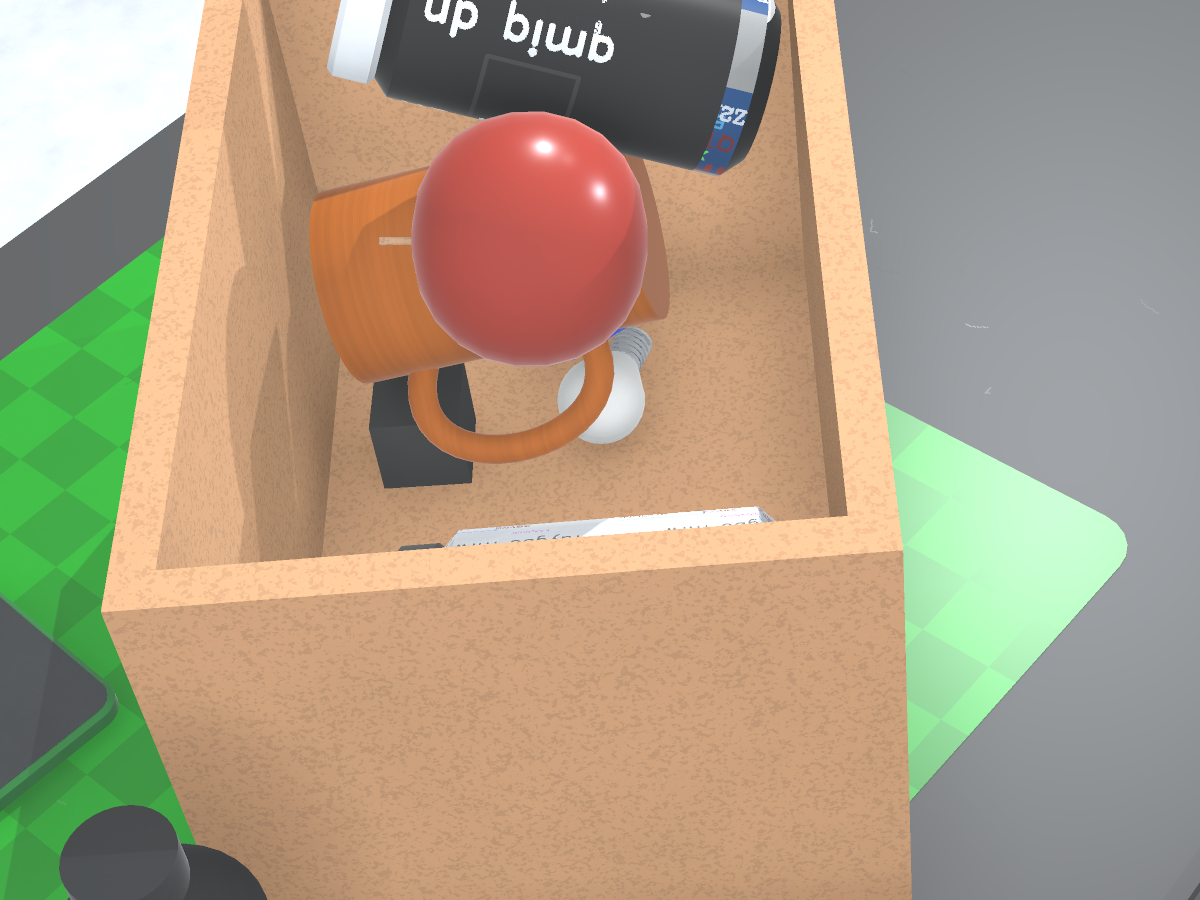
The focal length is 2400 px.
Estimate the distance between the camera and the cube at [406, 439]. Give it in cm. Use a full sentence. Seen from the camera, the cube at [406, 439] lies at a depth of 83.0 centimetres.
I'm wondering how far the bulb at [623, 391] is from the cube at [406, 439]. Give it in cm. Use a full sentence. Taking depth into account, the cube at [406, 439] and the bulb at [623, 391] are 7.7 centimetres apart.
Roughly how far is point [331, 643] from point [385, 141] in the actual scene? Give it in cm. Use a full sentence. A straight line from point [331, 643] to point [385, 141] would be 29.7 centimetres long.
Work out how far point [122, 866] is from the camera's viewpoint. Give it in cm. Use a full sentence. Point [122, 866] is at a depth of 59.5 centimetres.
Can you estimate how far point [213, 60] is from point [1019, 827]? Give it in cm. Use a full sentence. Measured point to point, point [1019, 827] and point [213, 60] are 34.3 centimetres apart.
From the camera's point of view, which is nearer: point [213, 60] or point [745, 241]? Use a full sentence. The nearer to the camera, of point [213, 60] and point [745, 241], is point [213, 60].
